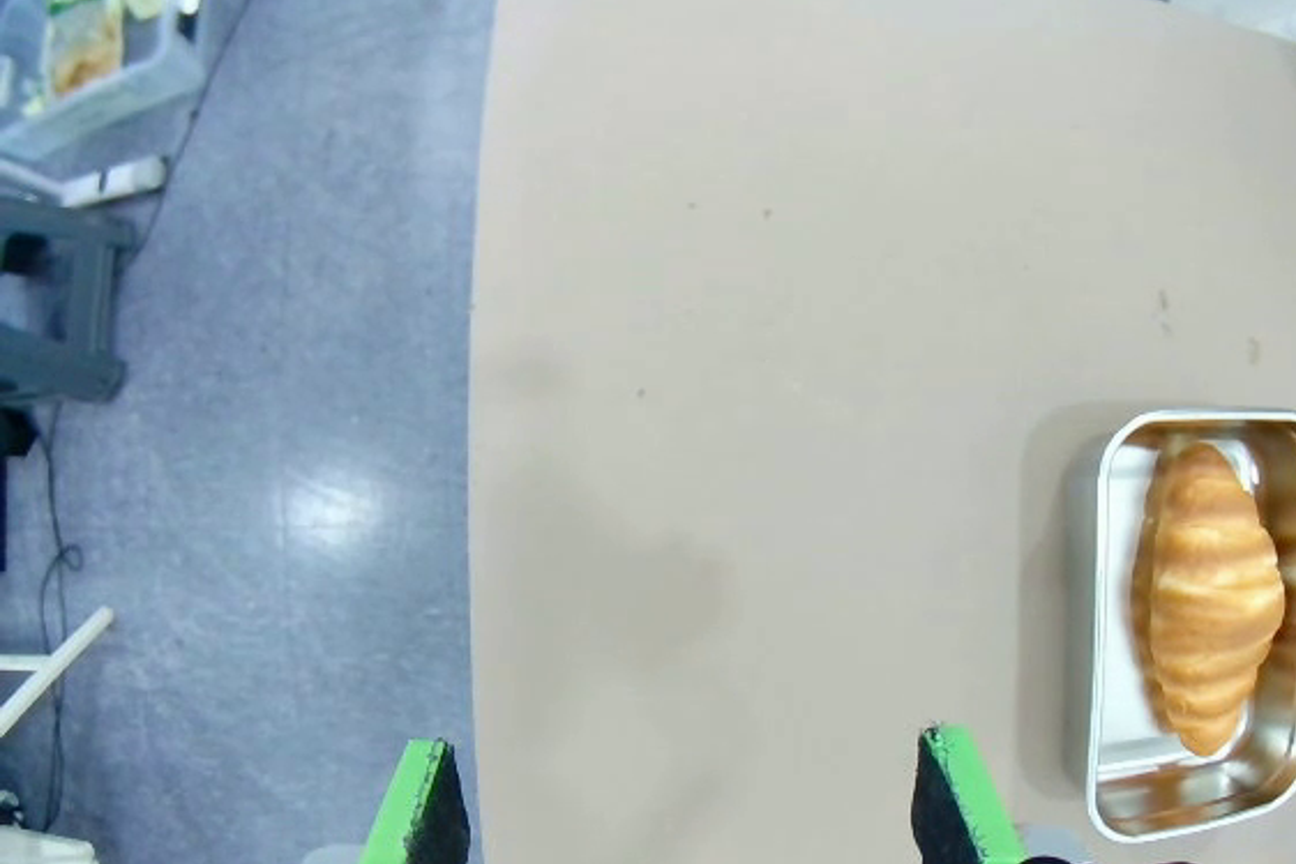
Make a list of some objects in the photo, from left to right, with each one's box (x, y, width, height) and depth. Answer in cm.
- gray plastic stool: [0, 198, 134, 208], 104.5 cm
- white power strip: [58, 157, 110, 50], 111.5 cm
- brown croissant: [1132, 442, 152, 314], 32.1 cm

